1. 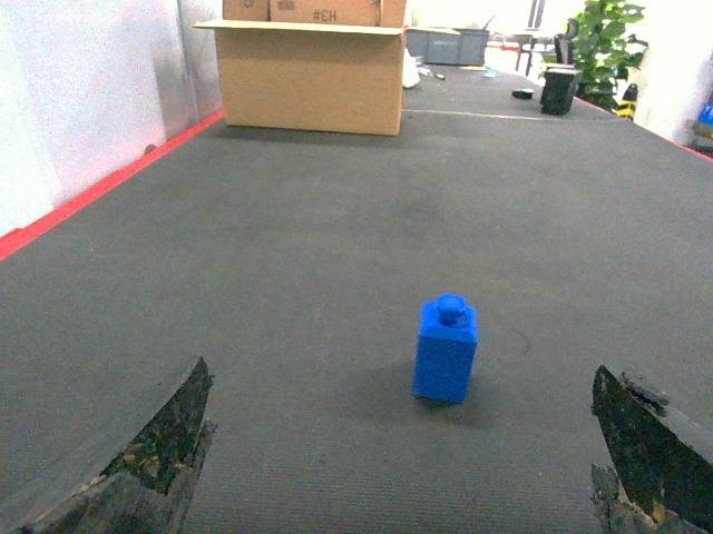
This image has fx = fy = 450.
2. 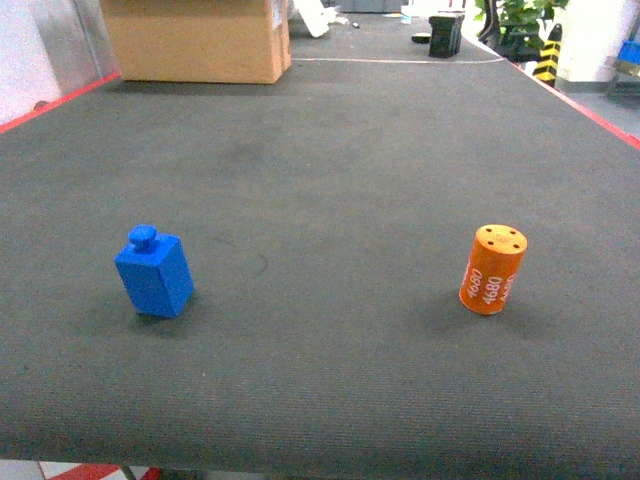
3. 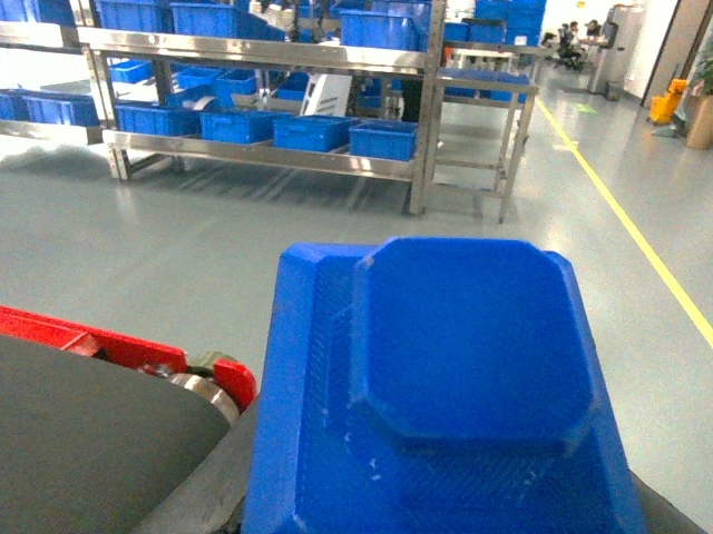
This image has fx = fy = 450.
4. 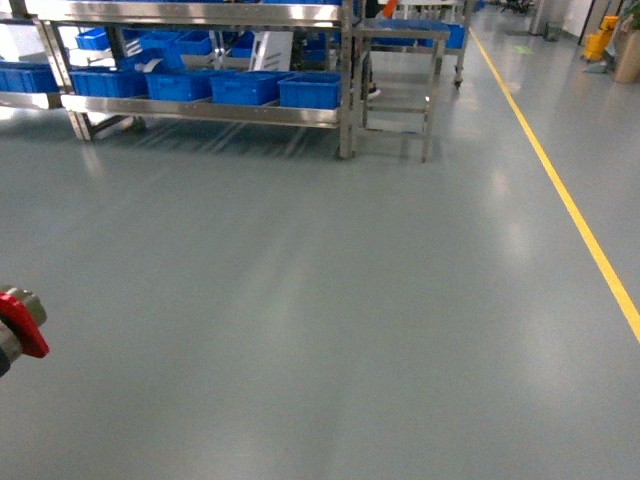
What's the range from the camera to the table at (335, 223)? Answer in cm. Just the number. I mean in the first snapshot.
68.8

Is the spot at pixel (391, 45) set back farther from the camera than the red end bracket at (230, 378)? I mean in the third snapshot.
Yes.

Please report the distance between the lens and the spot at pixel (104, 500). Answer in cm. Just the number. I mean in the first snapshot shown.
6.3

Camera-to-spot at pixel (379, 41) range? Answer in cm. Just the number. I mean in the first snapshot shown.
104.7

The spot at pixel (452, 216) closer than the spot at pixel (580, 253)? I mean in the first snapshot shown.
No.

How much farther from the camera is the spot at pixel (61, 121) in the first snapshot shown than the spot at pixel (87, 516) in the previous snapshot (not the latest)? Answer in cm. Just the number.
42.9

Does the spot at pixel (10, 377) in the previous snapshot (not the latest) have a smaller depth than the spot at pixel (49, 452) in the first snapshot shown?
No.

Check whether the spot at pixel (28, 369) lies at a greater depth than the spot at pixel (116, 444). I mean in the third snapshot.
Yes.

